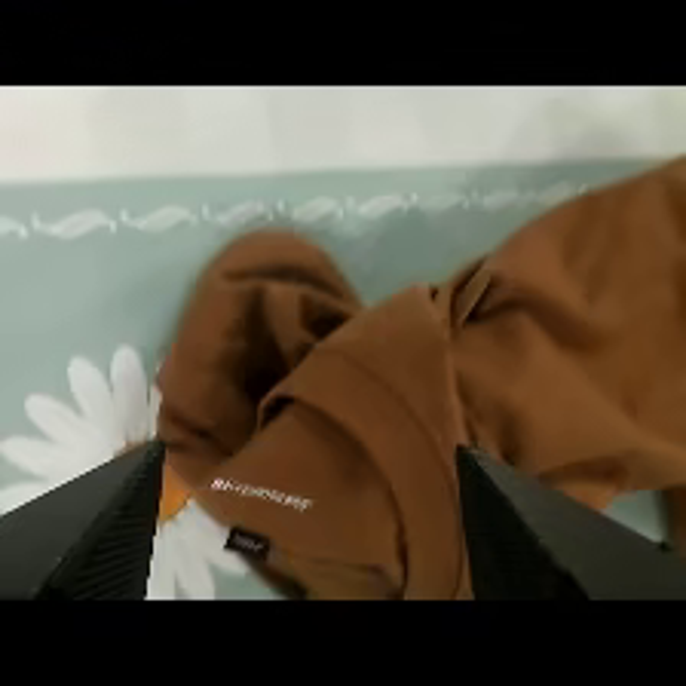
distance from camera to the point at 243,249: 32.3 cm.
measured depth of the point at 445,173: 36.6 cm.
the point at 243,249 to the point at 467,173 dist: 12.7 cm.
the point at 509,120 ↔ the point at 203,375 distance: 20.9 cm.
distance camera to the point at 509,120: 38.2 cm.
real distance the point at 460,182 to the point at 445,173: 1.0 cm.
